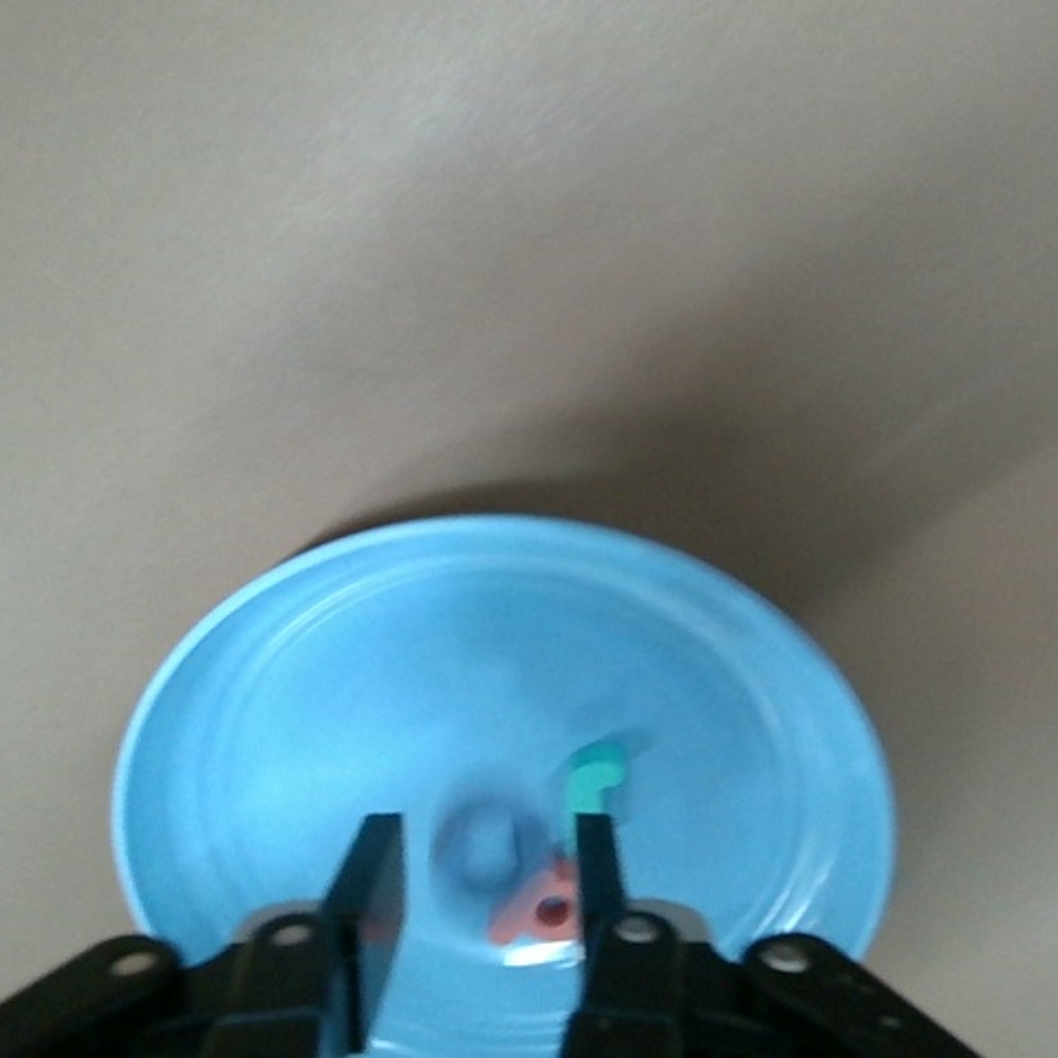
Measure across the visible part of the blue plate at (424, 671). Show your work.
Actual size ≈ 18.9 cm
Edge pixels: (115, 786), (889, 786)
Apparent size = 889 - 115 = 774 px
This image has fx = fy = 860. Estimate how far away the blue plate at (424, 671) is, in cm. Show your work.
Depth = focal length · actual size / apparent size = 860 · 18.9 / 774 = 21.0 cm
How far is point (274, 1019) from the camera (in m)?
0.09
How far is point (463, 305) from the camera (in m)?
0.19
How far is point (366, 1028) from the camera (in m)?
0.13
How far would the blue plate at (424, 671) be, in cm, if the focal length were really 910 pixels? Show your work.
Depth = focal length · actual size / apparent size = 910 · 18.9 / 774 = 22.2 cm
